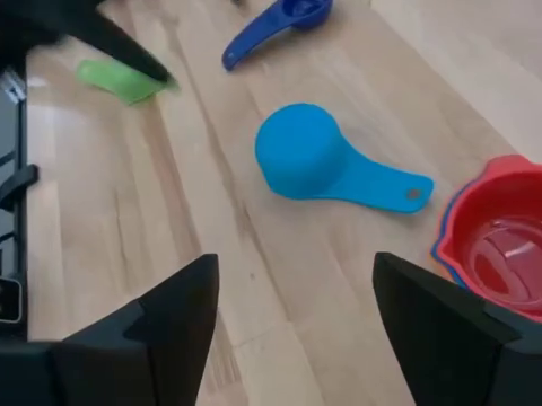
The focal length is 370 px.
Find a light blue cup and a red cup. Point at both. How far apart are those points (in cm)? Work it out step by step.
Light blue cup: at (314, 167), depth ≈ 25.6 cm
Red cup: at (526, 246), depth ≈ 20.3 cm
Gap across the image ≈ 12.2 cm
Depth gap = 25.6 − 20.3 = 5.3 cm
Straight-line distance = √(gap across the image² + depth gap²) = √(12.2² + 5.3²) = 13.3 cm
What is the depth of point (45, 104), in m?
0.48
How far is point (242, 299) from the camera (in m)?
0.27
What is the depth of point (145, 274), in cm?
30.9
